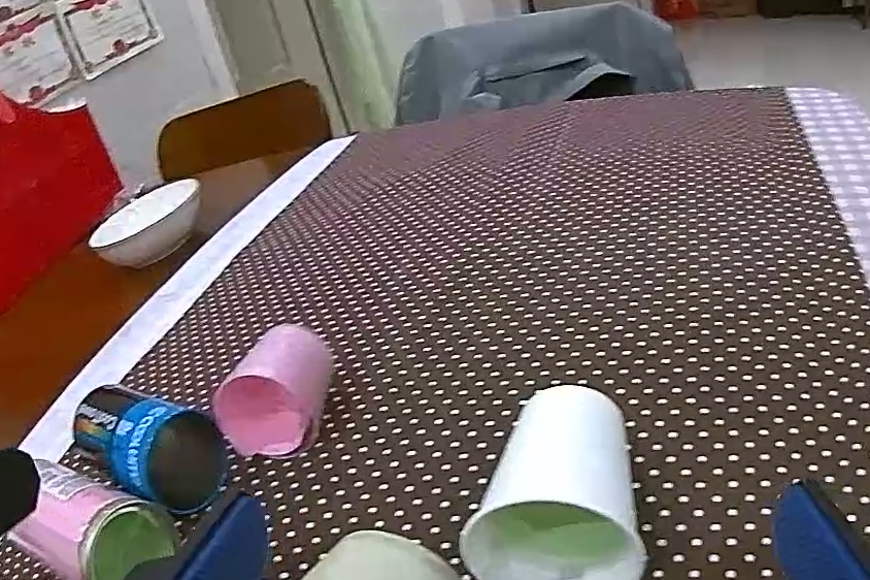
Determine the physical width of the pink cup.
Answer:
About 6.0 cm.
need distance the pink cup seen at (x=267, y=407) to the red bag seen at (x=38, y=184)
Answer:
About 82.0 cm.
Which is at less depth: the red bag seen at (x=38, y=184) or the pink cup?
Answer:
The pink cup.
